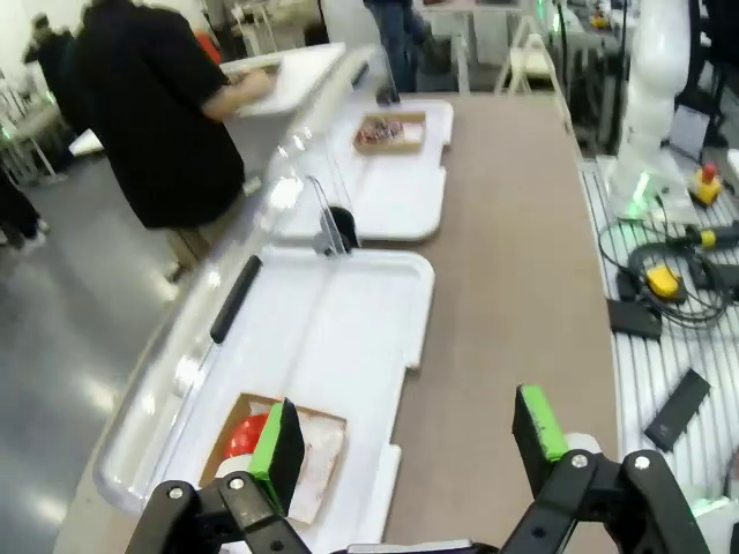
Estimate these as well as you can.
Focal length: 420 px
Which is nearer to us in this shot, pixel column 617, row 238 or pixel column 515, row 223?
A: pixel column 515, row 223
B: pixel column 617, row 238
A
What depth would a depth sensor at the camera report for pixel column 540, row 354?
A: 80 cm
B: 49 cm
B
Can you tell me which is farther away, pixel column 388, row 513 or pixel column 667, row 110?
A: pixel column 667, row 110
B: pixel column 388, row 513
A
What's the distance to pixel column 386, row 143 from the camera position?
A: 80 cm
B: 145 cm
A
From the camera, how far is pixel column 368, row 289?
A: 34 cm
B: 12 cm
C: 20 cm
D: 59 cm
D
